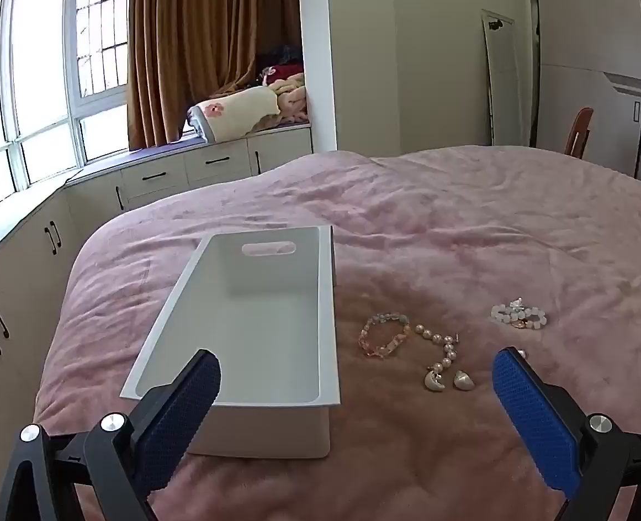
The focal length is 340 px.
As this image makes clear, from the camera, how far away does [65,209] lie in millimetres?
1383

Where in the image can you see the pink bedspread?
[461, 230]

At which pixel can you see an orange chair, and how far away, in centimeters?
[578,132], 124.7 centimeters

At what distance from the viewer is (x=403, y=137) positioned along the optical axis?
184.6 cm

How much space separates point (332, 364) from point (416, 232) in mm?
391

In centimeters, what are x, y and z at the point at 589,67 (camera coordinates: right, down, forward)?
(183.7, -136.8, 150.7)

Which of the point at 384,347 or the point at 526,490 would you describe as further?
the point at 384,347

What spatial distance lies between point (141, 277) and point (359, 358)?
41.9cm

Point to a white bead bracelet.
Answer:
(518,314)

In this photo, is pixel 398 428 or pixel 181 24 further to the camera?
pixel 181 24

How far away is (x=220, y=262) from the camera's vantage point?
48.8 centimetres

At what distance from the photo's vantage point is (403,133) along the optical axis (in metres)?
1.836

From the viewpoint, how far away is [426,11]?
1.535 metres

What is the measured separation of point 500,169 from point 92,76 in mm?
2599

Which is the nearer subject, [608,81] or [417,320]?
[417,320]

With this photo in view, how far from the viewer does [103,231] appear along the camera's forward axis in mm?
753

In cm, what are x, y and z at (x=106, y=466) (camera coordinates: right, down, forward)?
(-4.7, 4.4, 5.2)

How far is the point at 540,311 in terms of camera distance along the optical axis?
1.224ft

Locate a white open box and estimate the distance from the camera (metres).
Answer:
[261,317], 0.465 metres

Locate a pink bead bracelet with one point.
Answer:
[383,335]

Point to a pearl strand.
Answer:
(449, 340)

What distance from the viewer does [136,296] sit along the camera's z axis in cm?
50.8

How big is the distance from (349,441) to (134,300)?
412mm
